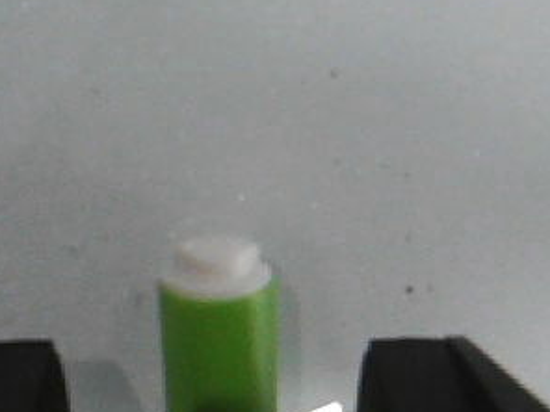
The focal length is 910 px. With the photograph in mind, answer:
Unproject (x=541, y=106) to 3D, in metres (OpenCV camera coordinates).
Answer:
(0.037, -0.014, 0.131)

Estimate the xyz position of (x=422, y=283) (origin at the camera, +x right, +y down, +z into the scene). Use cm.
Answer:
(2.1, 1.1, 13.5)

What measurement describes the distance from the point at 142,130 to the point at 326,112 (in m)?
0.026

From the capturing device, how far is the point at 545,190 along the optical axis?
134mm

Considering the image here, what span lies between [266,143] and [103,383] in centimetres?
4.3

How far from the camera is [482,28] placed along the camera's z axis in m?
0.128

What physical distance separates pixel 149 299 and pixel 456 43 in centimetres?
5.6

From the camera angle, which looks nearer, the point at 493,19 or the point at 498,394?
the point at 498,394

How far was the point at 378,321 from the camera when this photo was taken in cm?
13.6

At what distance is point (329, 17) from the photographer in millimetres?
126

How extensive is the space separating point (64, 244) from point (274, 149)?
33 millimetres

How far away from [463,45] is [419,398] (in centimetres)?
5.1

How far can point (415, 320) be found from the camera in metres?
0.136

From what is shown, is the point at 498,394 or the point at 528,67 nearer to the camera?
the point at 498,394

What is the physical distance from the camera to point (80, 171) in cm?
12.7

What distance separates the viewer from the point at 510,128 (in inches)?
5.18

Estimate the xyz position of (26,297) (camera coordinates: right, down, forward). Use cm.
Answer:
(-3.6, 1.3, 13.0)

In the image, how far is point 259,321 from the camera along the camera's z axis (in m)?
0.120

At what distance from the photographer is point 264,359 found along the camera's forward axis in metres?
0.122

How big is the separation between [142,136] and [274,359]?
3.6 centimetres
